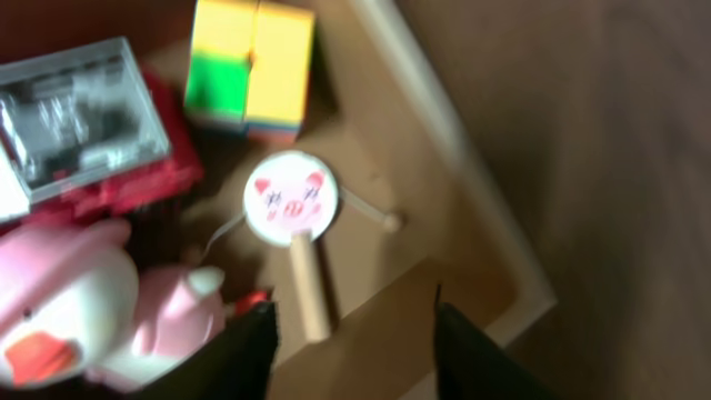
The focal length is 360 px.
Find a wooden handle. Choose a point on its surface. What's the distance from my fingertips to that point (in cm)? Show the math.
Where the fingertips would meet: pixel (351, 330), depth ≈ 9.5 cm
Wooden handle: pixel (304, 260), depth ≈ 20.5 cm
Forward = object depth - fingertip depth = 20.5 - 9.5 = 11.0 cm
Right of the fingertips ≈ -2.7 cm
Down from the fingertips ≈ 0.0 cm
Total distance = sqrt(forward^2 + right^2 + down^2) = sqrt(11.0^2 + (-2.7)^2 + 0.0^2) = 11.3 cm
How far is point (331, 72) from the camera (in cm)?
17.5
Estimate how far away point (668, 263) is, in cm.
26.7
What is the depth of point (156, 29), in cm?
16.5
